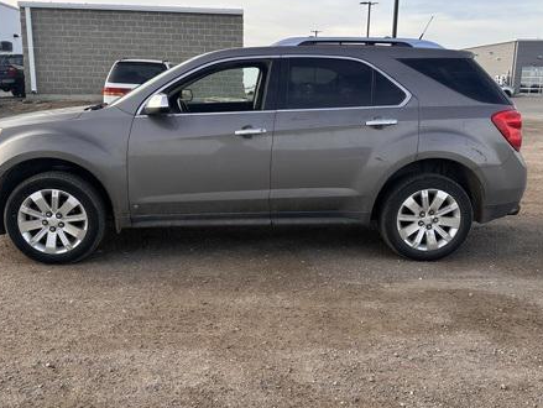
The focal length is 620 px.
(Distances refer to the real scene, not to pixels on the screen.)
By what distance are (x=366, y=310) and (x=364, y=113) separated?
1.81m

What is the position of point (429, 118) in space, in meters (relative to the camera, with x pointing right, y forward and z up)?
(1.37, 5.37, 0.74)

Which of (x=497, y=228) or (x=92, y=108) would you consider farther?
(x=497, y=228)

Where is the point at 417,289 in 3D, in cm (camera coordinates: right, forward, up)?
(114, 484, -67)

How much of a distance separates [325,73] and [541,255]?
2.65m

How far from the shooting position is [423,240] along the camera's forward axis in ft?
18.1

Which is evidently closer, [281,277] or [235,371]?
[235,371]

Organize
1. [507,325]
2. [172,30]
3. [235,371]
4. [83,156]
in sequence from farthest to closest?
[172,30]
[83,156]
[507,325]
[235,371]

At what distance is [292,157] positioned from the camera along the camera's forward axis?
527 cm

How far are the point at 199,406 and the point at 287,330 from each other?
1.05 m

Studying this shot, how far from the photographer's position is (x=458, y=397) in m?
3.27

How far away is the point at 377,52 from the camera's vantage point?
5474mm

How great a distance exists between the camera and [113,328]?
4.05 meters

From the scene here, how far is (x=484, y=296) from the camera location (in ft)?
15.6

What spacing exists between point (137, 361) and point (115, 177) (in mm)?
1992

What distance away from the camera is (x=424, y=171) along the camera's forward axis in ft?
18.2

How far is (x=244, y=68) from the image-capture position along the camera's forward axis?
17.9ft

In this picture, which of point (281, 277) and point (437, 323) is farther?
point (281, 277)

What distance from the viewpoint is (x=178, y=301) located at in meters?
4.54

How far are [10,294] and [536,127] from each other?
18.3 meters

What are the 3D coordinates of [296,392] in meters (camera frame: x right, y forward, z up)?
(0.13, 3.28, -1.01)

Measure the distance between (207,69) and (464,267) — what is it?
2.83 meters

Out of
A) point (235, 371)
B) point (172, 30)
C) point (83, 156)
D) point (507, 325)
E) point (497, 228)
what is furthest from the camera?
point (172, 30)
